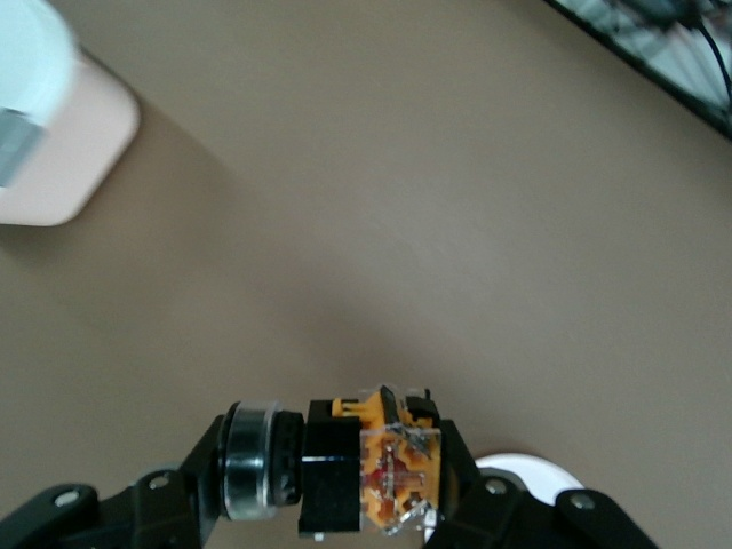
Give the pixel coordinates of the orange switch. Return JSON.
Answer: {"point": [371, 469]}
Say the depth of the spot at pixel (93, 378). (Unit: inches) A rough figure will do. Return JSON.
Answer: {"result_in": 21}
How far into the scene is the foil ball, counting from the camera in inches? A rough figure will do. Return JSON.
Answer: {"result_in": null}
